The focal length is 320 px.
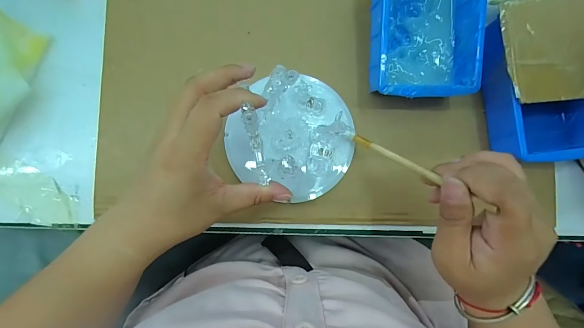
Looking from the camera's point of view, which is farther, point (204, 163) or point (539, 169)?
point (539, 169)

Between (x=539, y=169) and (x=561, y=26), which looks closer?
(x=561, y=26)

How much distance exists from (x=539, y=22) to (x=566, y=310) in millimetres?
577

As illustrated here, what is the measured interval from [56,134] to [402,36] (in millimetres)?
368

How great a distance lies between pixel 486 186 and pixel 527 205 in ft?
0.07

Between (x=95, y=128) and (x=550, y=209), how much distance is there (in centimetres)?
48.6

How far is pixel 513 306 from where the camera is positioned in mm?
228

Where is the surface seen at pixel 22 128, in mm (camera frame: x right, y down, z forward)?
(-280, -37, 330)

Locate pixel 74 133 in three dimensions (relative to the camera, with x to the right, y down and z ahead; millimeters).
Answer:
(-224, -31, 326)

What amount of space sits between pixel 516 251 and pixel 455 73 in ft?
0.65

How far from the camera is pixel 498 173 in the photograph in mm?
178

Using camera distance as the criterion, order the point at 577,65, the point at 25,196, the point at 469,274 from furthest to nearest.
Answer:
the point at 25,196 > the point at 577,65 > the point at 469,274

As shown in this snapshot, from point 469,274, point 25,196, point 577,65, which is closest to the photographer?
point 469,274

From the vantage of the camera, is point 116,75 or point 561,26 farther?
point 116,75

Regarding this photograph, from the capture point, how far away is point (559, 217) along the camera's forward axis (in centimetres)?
33.8

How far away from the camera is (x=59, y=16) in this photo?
33.3cm

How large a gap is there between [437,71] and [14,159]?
0.44 m

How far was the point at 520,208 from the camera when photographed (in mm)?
175

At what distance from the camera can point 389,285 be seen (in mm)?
394

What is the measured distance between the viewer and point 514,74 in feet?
0.94

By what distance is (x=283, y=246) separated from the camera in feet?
1.19

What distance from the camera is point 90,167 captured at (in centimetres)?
32.3

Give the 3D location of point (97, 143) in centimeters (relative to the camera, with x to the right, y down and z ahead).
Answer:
(-20.0, -2.1, 32.7)
